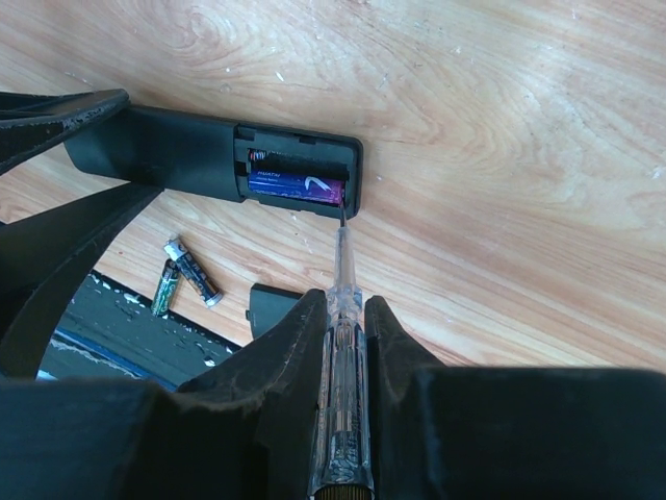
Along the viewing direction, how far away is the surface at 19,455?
3.2 cm.
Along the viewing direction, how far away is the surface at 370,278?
22.2 cm.
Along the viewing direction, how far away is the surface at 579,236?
17.8 cm.
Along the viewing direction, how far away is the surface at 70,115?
18.4 cm.
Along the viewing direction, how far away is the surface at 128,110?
21.2 cm.
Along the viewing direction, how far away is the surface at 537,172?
17.3 cm.
